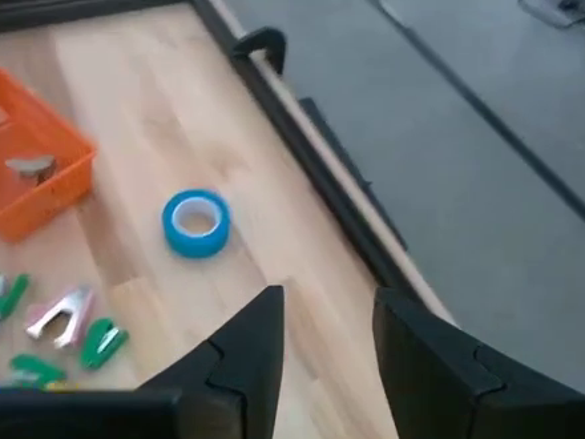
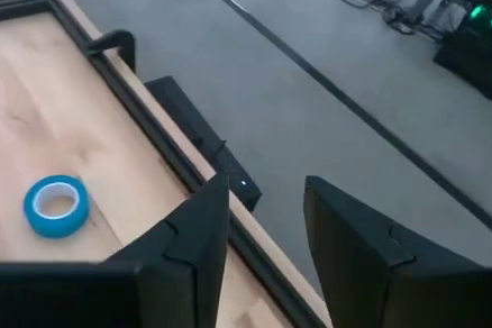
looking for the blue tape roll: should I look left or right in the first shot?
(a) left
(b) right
a
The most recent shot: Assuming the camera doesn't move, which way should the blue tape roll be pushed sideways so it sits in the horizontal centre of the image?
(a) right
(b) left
a
